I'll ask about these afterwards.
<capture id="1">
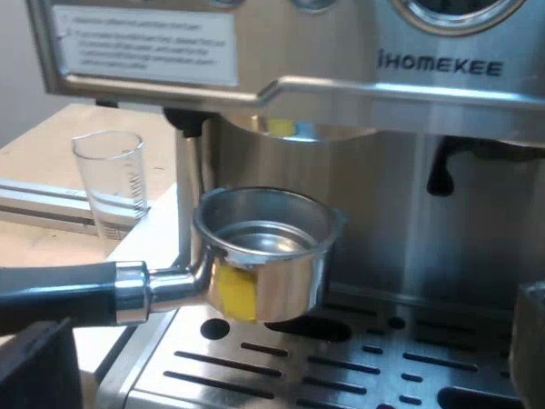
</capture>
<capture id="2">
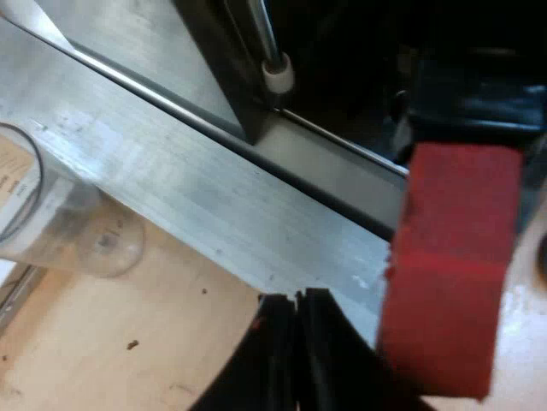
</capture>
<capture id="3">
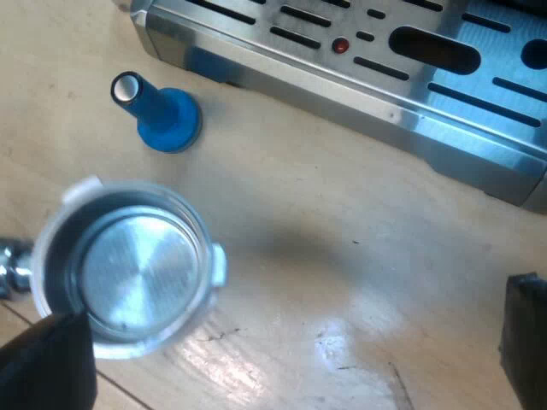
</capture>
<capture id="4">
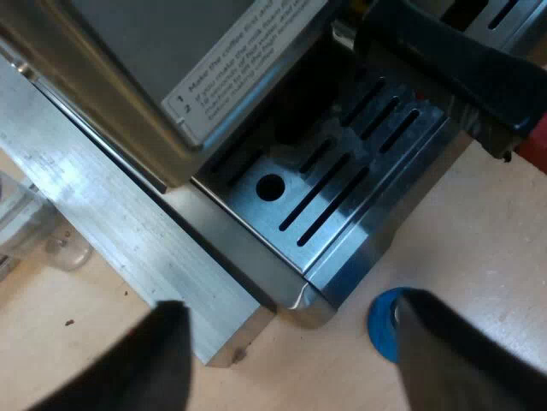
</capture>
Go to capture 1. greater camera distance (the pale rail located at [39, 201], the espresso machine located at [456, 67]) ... pale rail
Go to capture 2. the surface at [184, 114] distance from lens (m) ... 0.26
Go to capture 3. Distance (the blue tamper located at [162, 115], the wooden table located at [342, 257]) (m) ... 0.16
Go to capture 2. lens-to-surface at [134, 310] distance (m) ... 0.29
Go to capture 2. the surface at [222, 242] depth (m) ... 0.24
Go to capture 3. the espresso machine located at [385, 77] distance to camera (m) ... 0.32
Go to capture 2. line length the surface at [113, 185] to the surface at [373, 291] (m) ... 0.14
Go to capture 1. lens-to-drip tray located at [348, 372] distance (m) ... 0.32
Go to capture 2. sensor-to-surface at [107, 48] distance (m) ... 0.25
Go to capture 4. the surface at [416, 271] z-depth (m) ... 0.36
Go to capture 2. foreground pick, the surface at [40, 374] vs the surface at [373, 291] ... surface at [373, 291]
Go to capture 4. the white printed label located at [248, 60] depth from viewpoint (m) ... 0.14
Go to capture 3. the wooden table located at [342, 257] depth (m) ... 0.37
